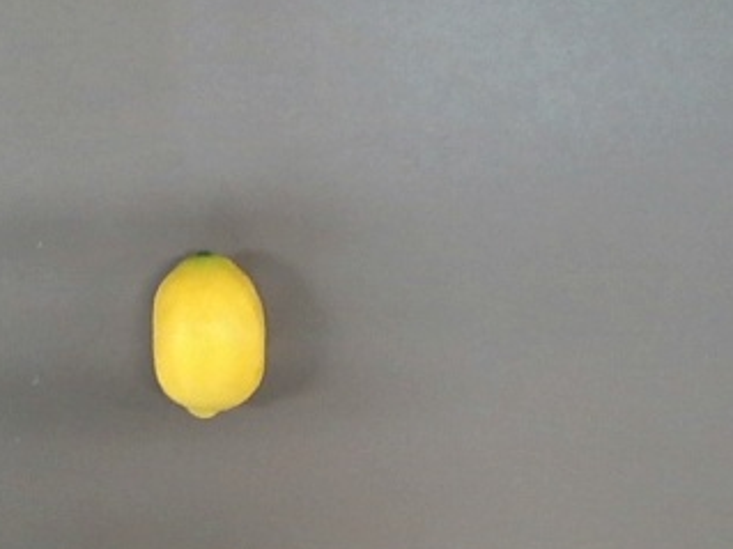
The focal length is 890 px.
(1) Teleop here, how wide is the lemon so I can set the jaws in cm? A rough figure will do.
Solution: approximately 6 cm
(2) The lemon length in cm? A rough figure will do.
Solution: approximately 9 cm
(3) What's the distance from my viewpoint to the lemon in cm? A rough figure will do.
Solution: approximately 46 cm
